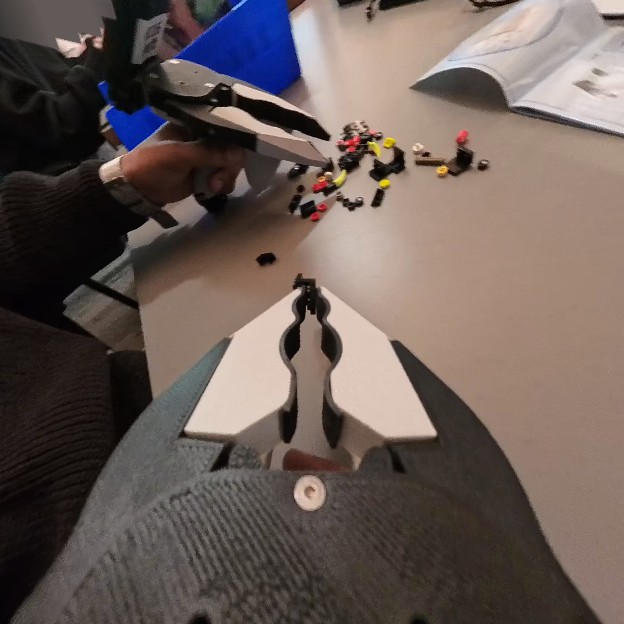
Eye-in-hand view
Estimate the distance between the camera and point x=483, y=236. Give it in mm. 182 mm
For this photo, is point x=301, y=288 or point x=143, y=183 closer to the camera? Point x=301, y=288
Ranking point x=485, y=160 and point x=131, y=353 by distance from the camera, which comes out farther? Point x=131, y=353
Distance of point x=202, y=259 from the lens (mm)? 290 mm
Range to point x=216, y=153 (mm)? 242 mm
